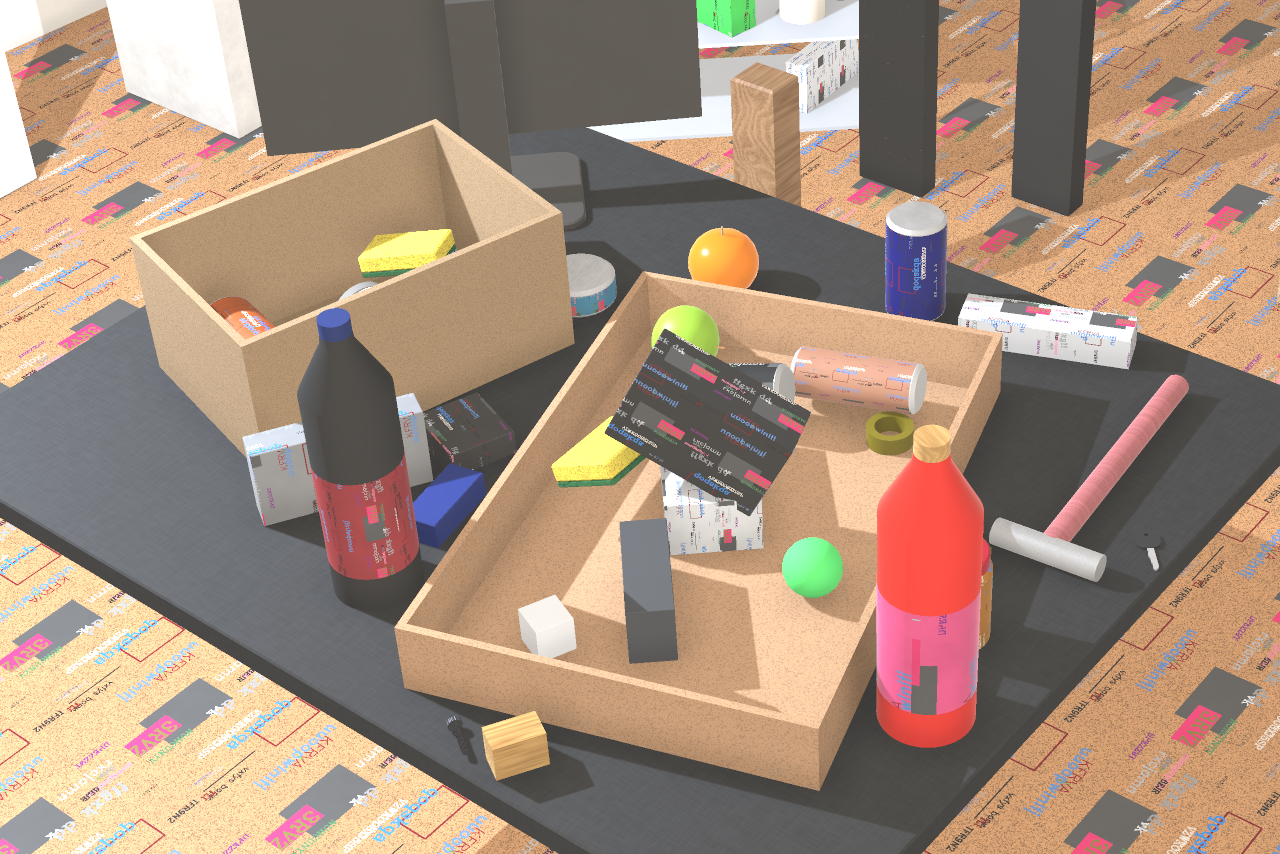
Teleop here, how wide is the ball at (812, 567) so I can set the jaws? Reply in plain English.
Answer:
Around 0.05 m, I'd say.
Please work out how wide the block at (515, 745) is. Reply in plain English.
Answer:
Somewhere near 0.05 m.
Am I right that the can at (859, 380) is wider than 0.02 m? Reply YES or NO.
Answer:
YES
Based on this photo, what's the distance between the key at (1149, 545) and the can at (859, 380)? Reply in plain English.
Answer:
About 0.34 m, straight-line.
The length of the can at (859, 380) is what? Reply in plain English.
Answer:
I make the can at (859, 380) about 0.14 m.
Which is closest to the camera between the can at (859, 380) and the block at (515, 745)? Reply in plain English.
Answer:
That's the block.
